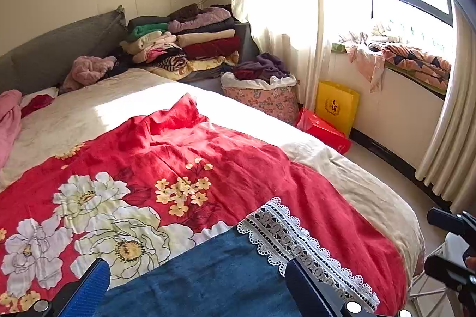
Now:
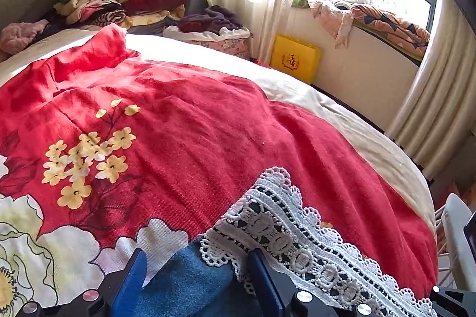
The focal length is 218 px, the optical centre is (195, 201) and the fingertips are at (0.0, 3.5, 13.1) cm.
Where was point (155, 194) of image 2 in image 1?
[221, 211]
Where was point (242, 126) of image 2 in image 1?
[266, 181]
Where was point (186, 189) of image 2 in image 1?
[235, 210]
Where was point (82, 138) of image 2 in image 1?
[179, 179]
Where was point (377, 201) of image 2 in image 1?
[339, 222]
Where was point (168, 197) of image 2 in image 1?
[227, 212]
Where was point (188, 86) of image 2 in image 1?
[240, 154]
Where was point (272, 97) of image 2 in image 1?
[292, 159]
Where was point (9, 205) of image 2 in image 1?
[136, 210]
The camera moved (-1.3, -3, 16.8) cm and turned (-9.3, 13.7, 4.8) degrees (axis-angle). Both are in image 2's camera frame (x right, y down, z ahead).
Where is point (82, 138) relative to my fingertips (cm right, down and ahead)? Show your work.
Match in image 1: (179, 179)
Lens distortion: too large to triangulate
Estimated depth ≈ 18.6 cm
Right of the camera ≈ -11.1 cm
Down from the camera ≈ -6.2 cm
Offset = (right, down, depth) - fingertips = (-11.1, -6.2, 18.6) - (0.0, 3.5, 13.1) = (-11.1, -9.7, 5.5) cm
If I closed now, would that point be between the fingertips? no
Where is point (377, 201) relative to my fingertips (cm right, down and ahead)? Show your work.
Match in image 1: (339, 222)
Lens distortion: too large to triangulate
Estimated depth ≈ 13.6 cm
Right of the camera ≈ 15.3 cm
Down from the camera ≈ 0.0 cm
Offset = (right, down, depth) - fingertips = (15.3, 0.0, 13.6) - (0.0, 3.5, 13.1) = (15.3, -3.5, 0.5) cm
If I closed now, would that point be between the fingertips? no
